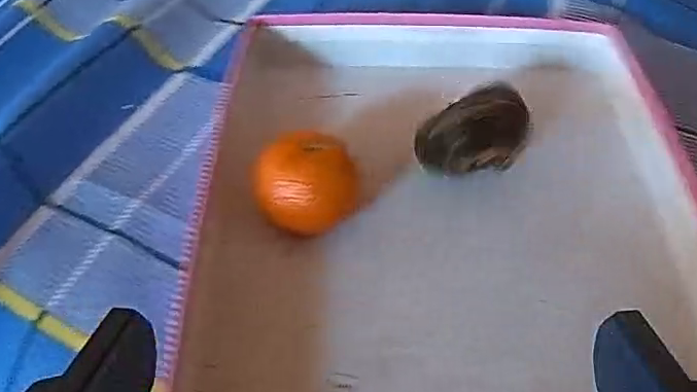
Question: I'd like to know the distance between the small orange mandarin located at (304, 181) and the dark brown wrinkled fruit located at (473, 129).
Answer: Approximately 7.2 cm

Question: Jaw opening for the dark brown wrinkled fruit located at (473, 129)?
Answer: Approximately 3.2 cm

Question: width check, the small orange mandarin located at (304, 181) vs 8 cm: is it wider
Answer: No

